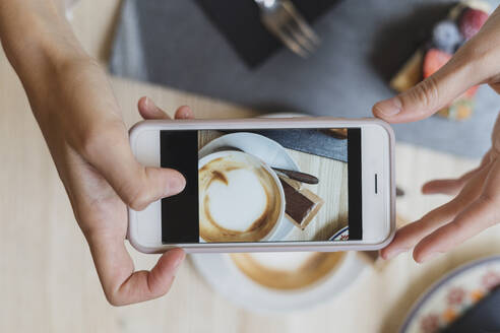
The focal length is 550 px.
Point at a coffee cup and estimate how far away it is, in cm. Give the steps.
Position in the image: (288, 268)
Edge pixels: (236, 267), (339, 266)
Apparent size = √((339 − 236)² + (267 − 266)²) = 103 px
Actual size ≈ 7.6 cm
Depth = focal length × actual size ÷ apparent size = 550 × 7.6 ÷ 103 = 40.6 cm
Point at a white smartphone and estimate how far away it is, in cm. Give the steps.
Position in the image: (267, 186)
Edge pixels: (129, 210), (393, 182)
Apparent size = √((393 − 129)² + (210 − 182)²) = 265 px
Actual size ≈ 15.4 cm
Depth = focal length × actual size ÷ apparent size = 550 × 15.4 ÷ 265 = 32.0 cm
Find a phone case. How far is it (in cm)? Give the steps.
Position in the image: (269, 125)
Edge pixels: (133, 149), (393, 182)
Apparent size = √((393 − 133)² + (182 − 149)²) = 262 px
Actual size ≈ 14.8 cm
Depth = focal length × actual size ÷ apparent size = 550 × 14.8 ÷ 262 = 31.1 cm
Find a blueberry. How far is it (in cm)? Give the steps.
Position in the image: (446, 37)
Edge pixels: (441, 21), (452, 53)
Apparent size = √((452 − 441)² + (53 − 21)²) = 34 px
Actual size ≈ 2.4 cm
Depth = focal length × actual size ÷ apparent size = 550 × 2.4 ÷ 34 = 38.8 cm
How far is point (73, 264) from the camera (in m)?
0.417
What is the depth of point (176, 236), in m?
0.321
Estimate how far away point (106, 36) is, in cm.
42.0
